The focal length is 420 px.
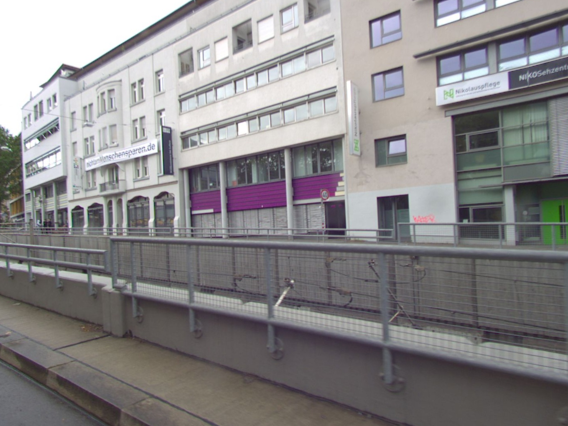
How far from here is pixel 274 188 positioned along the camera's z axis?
2953cm

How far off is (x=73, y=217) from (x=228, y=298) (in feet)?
129

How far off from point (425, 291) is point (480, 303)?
1.26 meters

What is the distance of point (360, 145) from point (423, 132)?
3.54m

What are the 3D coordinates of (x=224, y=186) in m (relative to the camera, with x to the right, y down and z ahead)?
(-4.64, -2.00, 32.11)

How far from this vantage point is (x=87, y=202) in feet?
146

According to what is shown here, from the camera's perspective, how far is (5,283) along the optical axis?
716cm

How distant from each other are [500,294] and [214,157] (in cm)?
2540

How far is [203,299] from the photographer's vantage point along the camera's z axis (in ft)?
53.0

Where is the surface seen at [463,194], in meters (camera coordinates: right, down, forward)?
(9.16, -0.93, 21.94)

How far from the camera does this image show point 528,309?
30.4 feet

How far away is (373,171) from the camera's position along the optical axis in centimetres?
2418

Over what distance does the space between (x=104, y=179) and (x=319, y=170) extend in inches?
1002

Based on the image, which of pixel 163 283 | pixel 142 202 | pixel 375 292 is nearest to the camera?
pixel 375 292

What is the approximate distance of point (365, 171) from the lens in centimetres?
2446

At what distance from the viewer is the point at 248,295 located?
14.6 meters

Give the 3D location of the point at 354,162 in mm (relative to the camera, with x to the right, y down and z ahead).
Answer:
(4097, -2865, 24838)

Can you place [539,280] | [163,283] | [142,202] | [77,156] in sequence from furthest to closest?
1. [77,156]
2. [142,202]
3. [163,283]
4. [539,280]

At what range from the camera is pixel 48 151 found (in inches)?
1977

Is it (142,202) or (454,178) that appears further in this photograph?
(142,202)

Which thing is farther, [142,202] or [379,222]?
[142,202]

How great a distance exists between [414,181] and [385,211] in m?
2.65

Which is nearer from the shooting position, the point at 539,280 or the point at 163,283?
the point at 539,280
